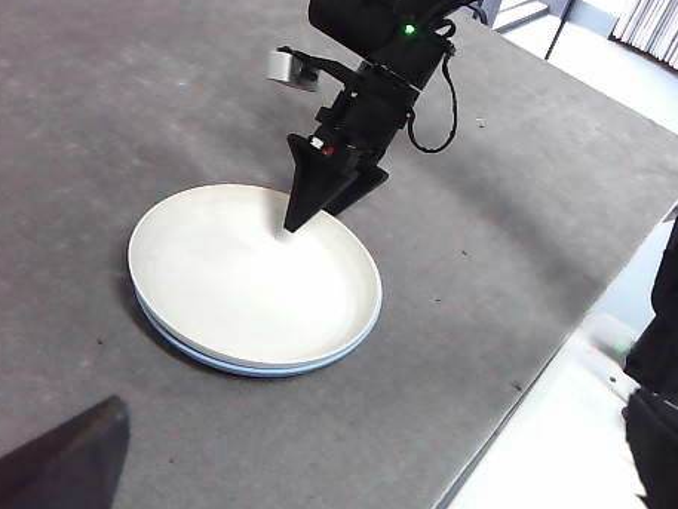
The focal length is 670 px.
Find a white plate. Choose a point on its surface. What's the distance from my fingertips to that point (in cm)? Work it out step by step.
Where the fingertips would meet: pixel (386, 411), depth ≈ 12.3 cm
White plate: pixel (255, 294), depth ≈ 54.7 cm
Forward = object depth - fingertip depth = 54.7 - 12.3 = 42.4 cm
Right of the fingertips ≈ -10.2 cm
Down from the fingertips ≈ 0.7 cm
Straight-line distance = √(forward² + right² + down²) = √(42.4² + (-10.2)² + 0.7²) = 43.6 cm
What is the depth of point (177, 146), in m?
0.683
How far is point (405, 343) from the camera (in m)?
0.569
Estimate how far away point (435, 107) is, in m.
0.875
